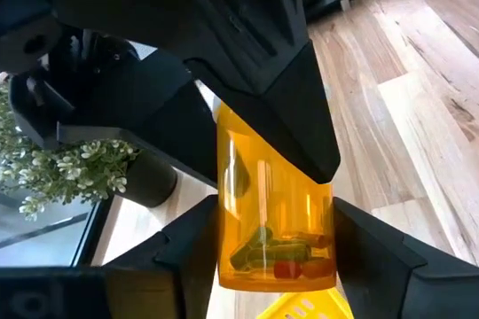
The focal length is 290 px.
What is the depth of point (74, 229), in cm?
204.0
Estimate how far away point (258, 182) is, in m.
0.089
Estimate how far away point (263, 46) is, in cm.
6.5
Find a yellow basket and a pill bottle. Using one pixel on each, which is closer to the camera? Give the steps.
Yellow basket: pixel (318, 305), depth: about 17.3 cm
Pill bottle: pixel (278, 258), depth: about 8.3 cm
Comparison: 8.3 < 17.3
Closer to the camera: pill bottle
